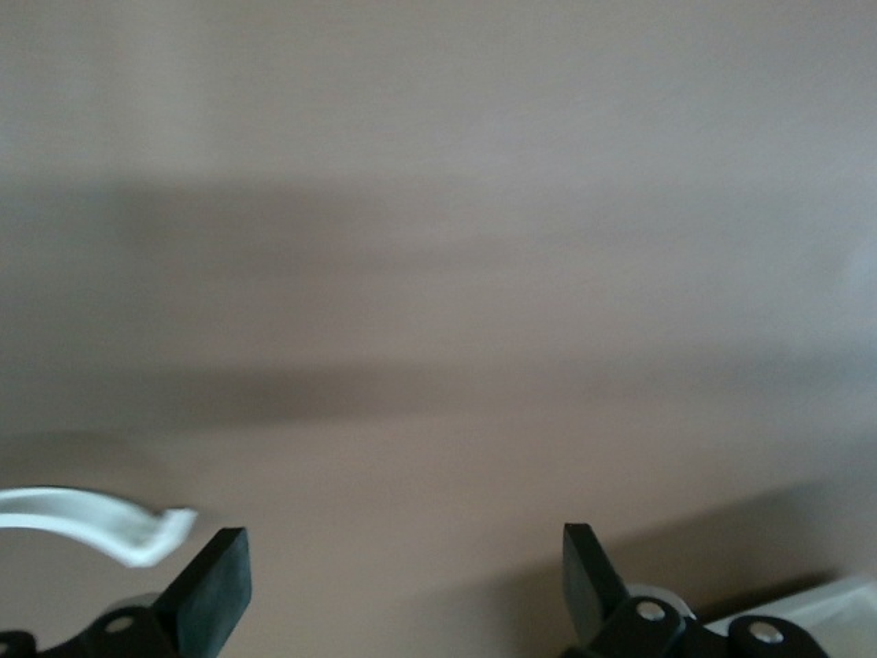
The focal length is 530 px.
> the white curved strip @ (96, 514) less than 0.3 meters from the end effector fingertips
Yes.
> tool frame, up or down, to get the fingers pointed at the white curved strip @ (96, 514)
Down.
